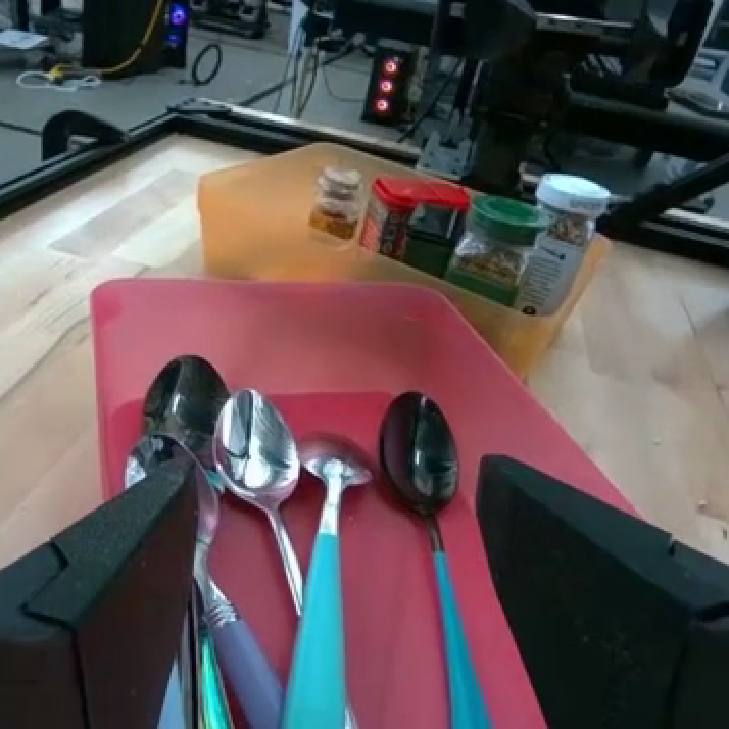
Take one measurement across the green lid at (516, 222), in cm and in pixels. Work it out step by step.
True size ≈ 3.8 cm
Opposite edges: (473, 211), (542, 229)
Size in the image = √((542 − 473)² + (229 − 211)²) = 71 px
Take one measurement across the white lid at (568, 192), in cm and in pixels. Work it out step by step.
True size ≈ 4.4 cm
Opposite edges: (539, 185), (607, 202)
Size in the image = √((607 − 539)² + (202 − 185)²) = 70 px
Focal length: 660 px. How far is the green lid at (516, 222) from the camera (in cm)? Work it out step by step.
Depth = focal length × true size / size in the image = 660 × 3.8 / 71 = 35.3 cm
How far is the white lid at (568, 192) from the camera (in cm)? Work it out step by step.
Depth = focal length × true size / size in the image = 660 × 4.4 / 70 = 41.5 cm
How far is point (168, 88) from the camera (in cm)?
452.6
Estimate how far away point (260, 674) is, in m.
0.22
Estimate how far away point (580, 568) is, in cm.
7.7
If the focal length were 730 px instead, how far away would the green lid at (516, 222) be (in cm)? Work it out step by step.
Depth = focal length × true size / size in the image = 730 × 3.8 / 71 = 39.1 cm
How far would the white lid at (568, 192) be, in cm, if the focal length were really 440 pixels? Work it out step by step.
Depth = focal length × true size / size in the image = 440 × 4.4 / 70 = 27.7 cm
